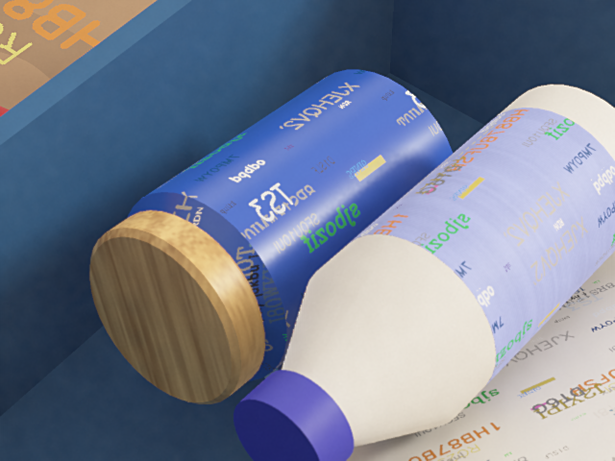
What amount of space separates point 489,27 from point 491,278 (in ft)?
0.65

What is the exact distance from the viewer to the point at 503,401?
413 millimetres

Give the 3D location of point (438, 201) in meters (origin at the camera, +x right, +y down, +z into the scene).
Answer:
(0.037, -0.008, 0.407)

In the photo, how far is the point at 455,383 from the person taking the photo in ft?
1.26

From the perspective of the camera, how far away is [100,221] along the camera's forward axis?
0.50 metres

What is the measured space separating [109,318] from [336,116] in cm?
9.7

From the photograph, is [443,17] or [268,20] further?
[443,17]

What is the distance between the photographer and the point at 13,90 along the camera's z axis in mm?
624

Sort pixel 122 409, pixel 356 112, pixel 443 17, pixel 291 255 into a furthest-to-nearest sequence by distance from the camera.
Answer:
pixel 443 17, pixel 122 409, pixel 356 112, pixel 291 255

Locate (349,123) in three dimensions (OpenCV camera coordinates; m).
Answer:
(0.013, -0.034, 0.470)

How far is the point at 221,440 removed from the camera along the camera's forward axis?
507 millimetres

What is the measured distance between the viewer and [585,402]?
0.40 m

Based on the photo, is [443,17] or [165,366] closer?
[165,366]

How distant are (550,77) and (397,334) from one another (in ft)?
0.71

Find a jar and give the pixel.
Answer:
(257,232)

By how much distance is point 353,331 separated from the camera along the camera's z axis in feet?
1.25

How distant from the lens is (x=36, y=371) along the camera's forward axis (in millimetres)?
517
